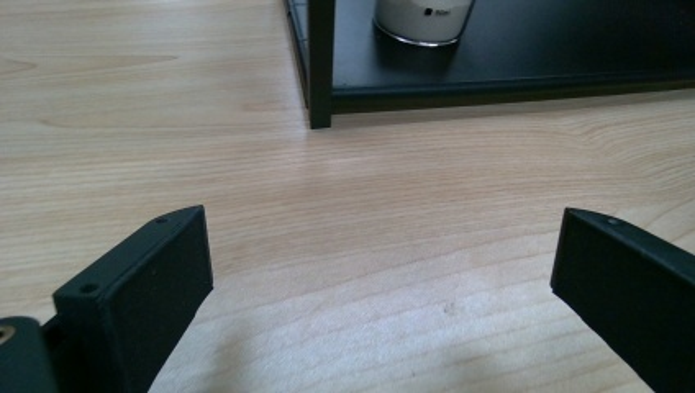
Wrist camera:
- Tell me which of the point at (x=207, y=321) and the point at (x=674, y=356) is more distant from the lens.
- I'd go with the point at (x=207, y=321).
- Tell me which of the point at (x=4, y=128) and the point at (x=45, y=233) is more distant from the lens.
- I'd go with the point at (x=4, y=128).
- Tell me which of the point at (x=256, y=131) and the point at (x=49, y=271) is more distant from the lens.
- I'd go with the point at (x=256, y=131).
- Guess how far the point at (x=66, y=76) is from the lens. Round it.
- 7 inches, roughly.
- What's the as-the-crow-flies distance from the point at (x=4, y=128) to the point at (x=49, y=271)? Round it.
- 3 inches
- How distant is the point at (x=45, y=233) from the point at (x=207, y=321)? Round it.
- Around 3 inches.
